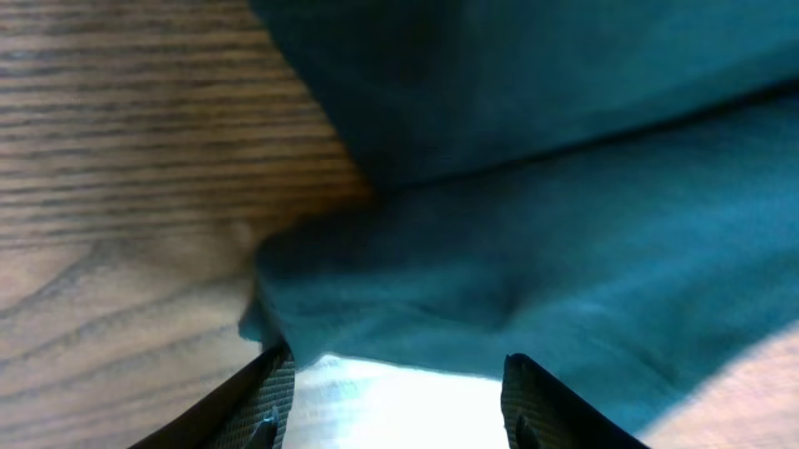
(1) What left-right and up-down translation of the end effector aligns it with the fabric located at [594, 256], leaving depth alone?
Solution: 0.048m right, 0.022m up
(2) Looking down the gripper's axis, how far ahead of the tips is the fabric located at [594, 256]?
Solution: approx. 0.014m
